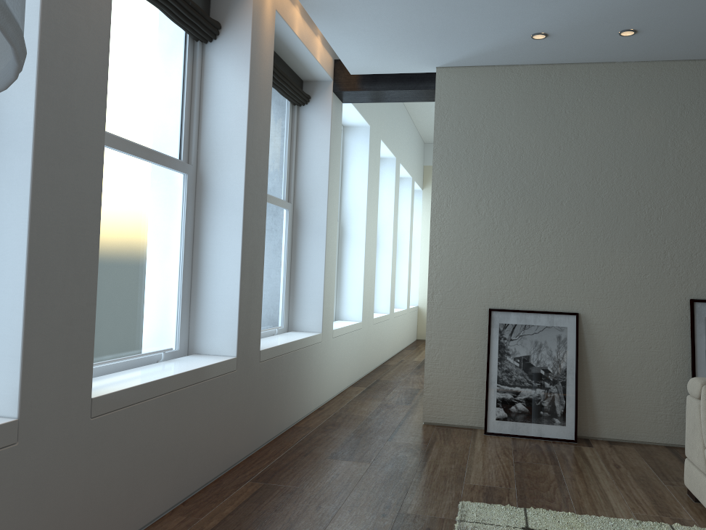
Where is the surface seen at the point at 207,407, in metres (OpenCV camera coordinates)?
(-0.81, 0.79, 3.58)

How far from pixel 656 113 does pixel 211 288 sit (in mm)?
3670

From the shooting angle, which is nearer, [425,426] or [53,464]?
[53,464]

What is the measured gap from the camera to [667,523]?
3297 millimetres

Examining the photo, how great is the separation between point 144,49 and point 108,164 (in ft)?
2.48

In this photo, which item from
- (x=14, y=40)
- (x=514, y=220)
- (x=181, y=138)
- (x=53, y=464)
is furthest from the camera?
(x=514, y=220)

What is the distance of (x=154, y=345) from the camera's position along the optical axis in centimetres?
365

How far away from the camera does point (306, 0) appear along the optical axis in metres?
4.22

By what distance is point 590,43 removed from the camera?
186 inches

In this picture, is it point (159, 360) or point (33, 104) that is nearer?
point (33, 104)

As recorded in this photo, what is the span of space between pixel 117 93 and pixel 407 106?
7.44 meters

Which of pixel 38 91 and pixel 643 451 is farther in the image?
pixel 643 451

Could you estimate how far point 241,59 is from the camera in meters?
4.01

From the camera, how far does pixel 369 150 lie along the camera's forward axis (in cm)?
765

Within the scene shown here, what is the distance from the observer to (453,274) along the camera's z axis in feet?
17.5

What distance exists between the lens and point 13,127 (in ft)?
7.21

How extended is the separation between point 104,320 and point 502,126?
353 centimetres

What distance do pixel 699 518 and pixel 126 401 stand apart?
2962mm

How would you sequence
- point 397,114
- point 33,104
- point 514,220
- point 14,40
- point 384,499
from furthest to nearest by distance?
point 397,114 > point 514,220 > point 384,499 > point 33,104 > point 14,40

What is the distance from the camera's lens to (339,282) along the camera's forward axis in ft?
25.2

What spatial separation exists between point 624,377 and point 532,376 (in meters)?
0.70

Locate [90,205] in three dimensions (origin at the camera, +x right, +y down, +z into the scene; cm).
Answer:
(-101, -23, 249)

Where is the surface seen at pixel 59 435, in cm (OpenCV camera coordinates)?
(-107, 62, 237)
